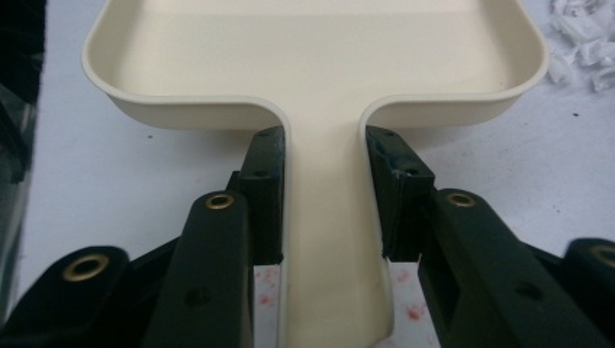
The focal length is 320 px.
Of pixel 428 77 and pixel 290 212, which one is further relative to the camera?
pixel 428 77

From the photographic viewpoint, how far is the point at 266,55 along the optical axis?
14.3 cm

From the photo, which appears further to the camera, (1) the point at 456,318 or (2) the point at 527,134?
(2) the point at 527,134

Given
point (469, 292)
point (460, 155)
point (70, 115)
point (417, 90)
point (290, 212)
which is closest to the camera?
point (469, 292)

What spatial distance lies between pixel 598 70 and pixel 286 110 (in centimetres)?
18.0

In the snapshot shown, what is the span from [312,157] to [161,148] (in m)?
0.104

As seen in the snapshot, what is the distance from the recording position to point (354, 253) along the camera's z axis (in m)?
0.093

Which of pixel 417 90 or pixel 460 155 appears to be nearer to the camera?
pixel 417 90

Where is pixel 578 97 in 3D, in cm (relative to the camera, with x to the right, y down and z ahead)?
(14.6, -4.1, 16.7)

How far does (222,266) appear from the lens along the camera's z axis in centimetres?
5.4

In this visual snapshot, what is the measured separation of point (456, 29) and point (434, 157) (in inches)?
2.37

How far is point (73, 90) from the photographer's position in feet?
0.656

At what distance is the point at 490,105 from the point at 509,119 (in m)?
0.079

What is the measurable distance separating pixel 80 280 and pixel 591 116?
22.0 cm

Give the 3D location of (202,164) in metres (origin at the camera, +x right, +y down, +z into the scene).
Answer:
(-0.055, -0.005, 0.167)

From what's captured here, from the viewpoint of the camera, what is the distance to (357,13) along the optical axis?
0.517ft

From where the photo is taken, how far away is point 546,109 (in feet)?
0.542

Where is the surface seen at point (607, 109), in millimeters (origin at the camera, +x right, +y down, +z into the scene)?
(156, -33, 162)

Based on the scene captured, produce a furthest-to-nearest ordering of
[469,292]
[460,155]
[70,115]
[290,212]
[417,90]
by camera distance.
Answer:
[70,115], [460,155], [417,90], [290,212], [469,292]

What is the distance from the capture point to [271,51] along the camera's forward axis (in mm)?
145

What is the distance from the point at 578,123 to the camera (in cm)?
16.0

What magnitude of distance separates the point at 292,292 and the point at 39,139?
0.188 metres

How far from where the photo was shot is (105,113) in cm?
18.9
